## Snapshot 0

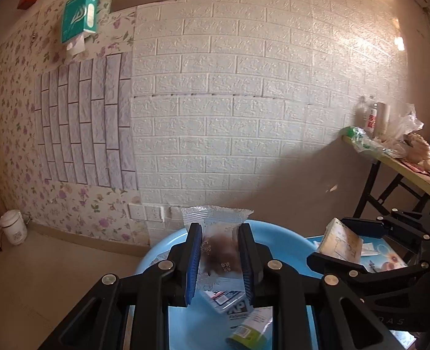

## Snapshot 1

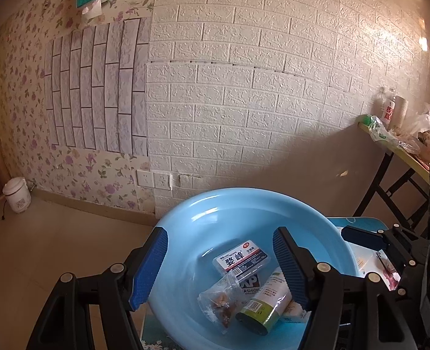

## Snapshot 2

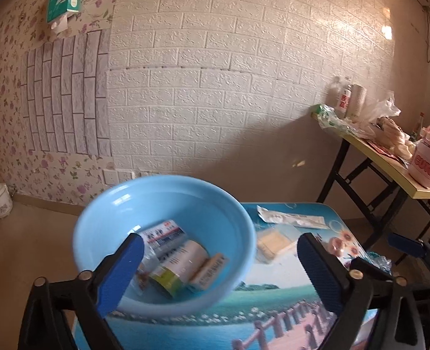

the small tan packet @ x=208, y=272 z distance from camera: 0.233 meters
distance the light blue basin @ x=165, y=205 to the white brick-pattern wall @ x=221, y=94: 0.519 meters
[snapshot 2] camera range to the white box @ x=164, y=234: 0.308 meters
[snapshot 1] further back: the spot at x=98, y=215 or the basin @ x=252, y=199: the spot at x=98, y=215
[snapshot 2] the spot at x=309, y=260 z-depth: 0.086 meters
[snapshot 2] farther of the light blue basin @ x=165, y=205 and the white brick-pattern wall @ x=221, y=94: the white brick-pattern wall
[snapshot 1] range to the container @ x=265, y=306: 0.172 meters
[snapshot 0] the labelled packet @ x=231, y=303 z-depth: 0.223 meters
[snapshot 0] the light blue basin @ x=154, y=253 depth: 0.226 meters
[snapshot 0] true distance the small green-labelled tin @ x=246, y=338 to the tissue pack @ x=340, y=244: 0.149 meters
